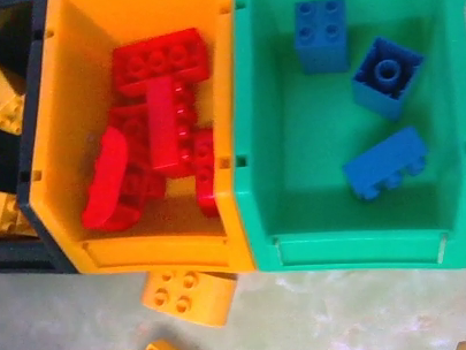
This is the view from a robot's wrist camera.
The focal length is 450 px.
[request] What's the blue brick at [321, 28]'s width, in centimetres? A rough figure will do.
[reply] about 3 cm
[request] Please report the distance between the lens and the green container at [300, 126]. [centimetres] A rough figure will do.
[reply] about 31 cm
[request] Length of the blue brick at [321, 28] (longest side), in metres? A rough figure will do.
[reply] about 0.05 m
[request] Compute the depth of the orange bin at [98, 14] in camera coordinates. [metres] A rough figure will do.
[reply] about 0.29 m
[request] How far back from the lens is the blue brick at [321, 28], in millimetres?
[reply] about 274 mm
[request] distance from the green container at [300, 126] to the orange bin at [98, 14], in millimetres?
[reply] about 152 mm
